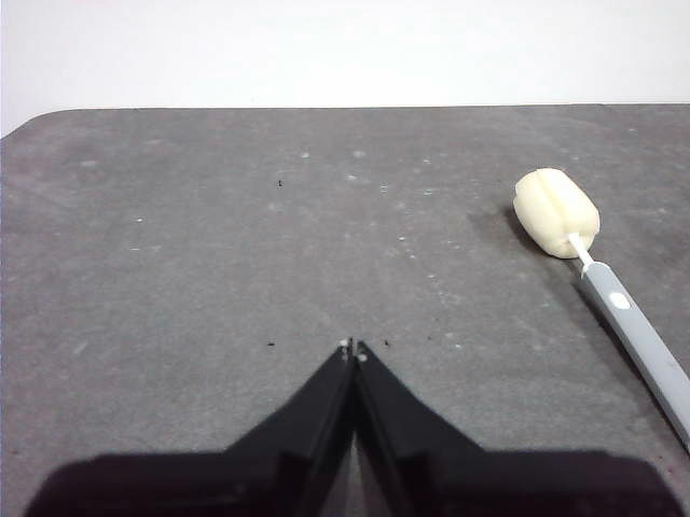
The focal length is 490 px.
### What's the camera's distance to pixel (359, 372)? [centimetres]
11.0

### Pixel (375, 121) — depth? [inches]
26.9

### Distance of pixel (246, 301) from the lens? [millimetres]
339

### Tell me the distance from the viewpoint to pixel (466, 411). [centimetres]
26.3

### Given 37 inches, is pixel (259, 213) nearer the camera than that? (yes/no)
Yes

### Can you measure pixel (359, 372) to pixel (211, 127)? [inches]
23.5

